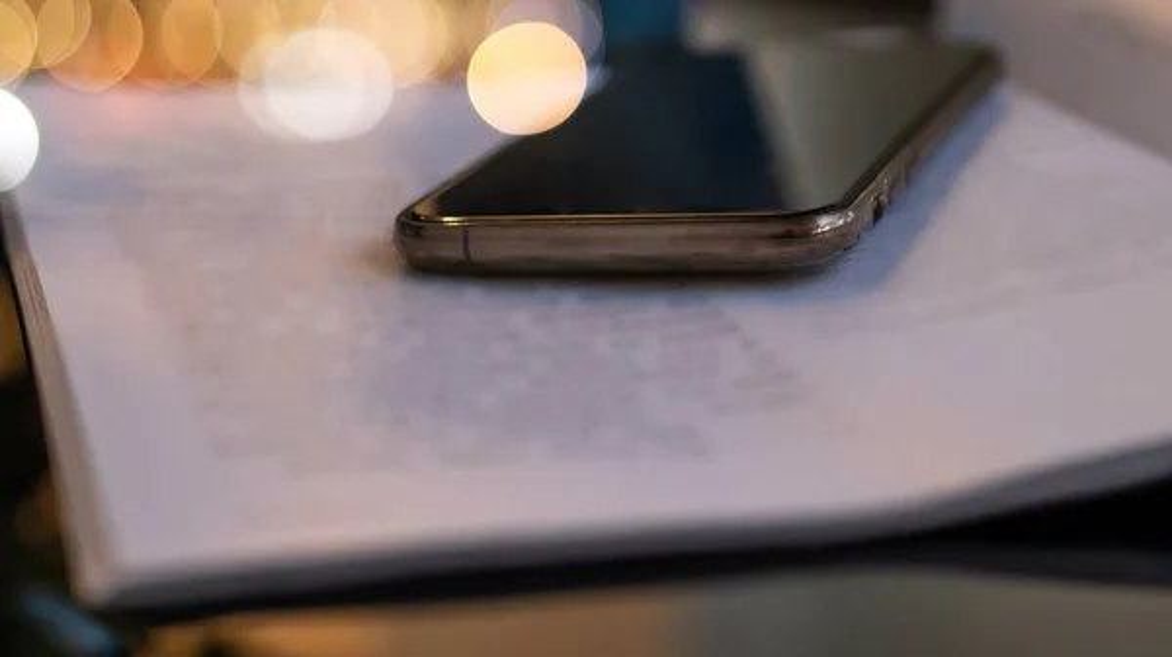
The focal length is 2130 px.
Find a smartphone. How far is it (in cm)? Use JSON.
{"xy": [706, 165], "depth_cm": 38.6}
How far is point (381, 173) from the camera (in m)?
0.426
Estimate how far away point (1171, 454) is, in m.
0.306
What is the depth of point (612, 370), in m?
0.324
